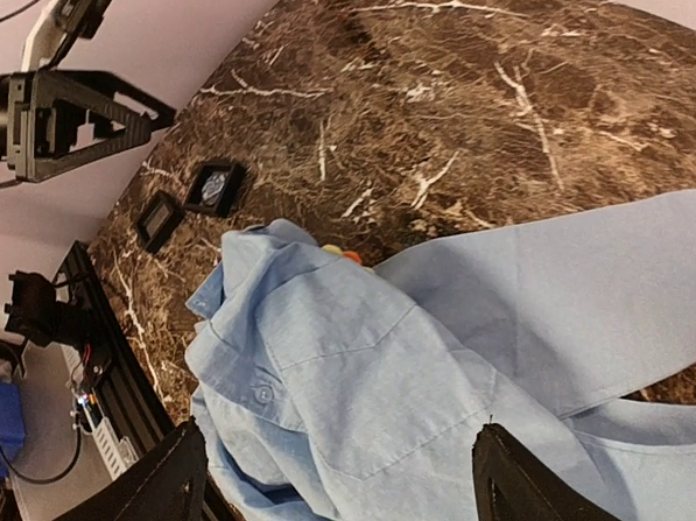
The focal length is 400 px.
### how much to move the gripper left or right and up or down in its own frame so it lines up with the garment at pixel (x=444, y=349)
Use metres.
Right by 0.060 metres, then down by 0.063 metres

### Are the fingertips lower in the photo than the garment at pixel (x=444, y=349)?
Yes

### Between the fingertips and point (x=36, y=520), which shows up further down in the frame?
Point (x=36, y=520)

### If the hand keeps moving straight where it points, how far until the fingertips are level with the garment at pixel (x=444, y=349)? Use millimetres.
Approximately 112 millimetres

